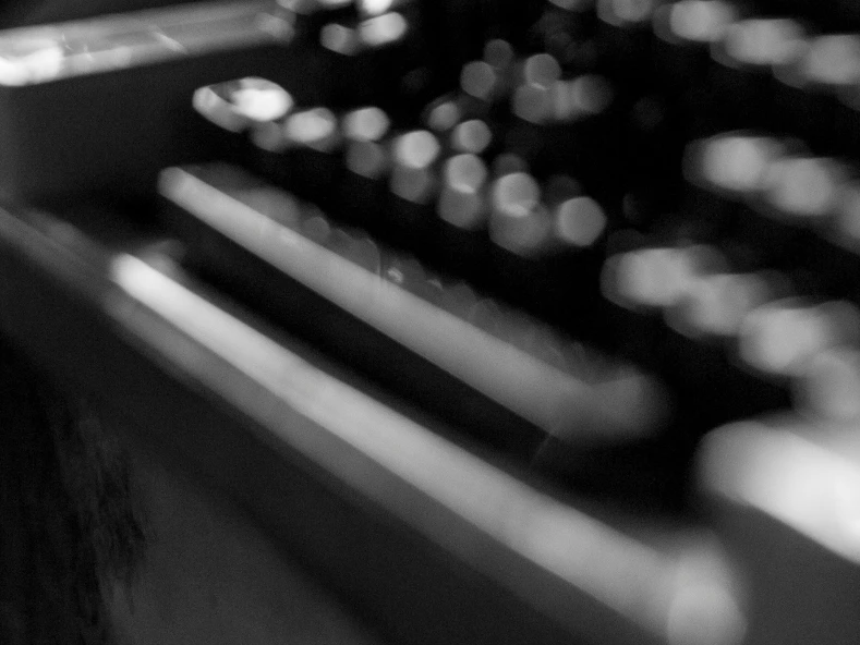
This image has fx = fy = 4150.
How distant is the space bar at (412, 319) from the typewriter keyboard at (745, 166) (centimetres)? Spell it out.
Seven centimetres
